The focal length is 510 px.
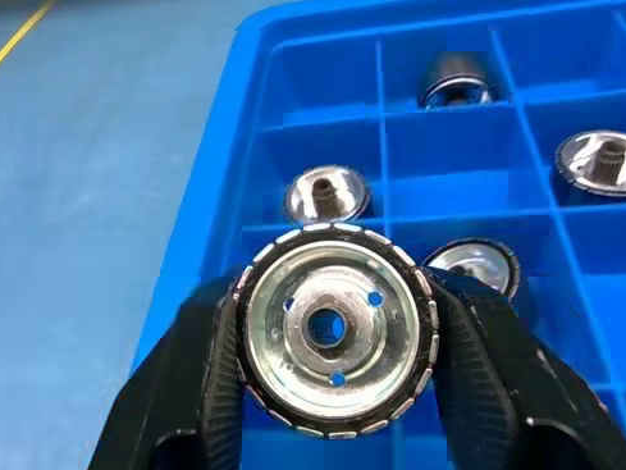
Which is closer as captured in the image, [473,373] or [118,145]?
[473,373]

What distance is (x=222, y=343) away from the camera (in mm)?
79

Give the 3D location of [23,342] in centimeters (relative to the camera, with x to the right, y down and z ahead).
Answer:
(-12.4, 4.6, 20.9)

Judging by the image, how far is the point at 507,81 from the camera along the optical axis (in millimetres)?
206

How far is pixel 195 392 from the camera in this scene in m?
0.067

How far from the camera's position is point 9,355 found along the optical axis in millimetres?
206

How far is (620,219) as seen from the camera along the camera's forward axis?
0.162m

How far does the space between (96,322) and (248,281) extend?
0.141 metres

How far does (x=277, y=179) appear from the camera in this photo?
21.7 centimetres

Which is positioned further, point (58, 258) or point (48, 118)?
point (48, 118)

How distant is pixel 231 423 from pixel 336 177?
13.0 centimetres

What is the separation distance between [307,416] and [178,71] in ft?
0.928

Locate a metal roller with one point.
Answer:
[333, 331]

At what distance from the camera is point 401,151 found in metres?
0.209

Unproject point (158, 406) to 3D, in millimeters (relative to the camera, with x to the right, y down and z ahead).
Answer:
(-20, 23, 66)

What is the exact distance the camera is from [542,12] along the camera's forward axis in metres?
0.217

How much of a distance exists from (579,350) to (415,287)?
0.245 ft

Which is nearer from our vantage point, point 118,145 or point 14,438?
point 14,438
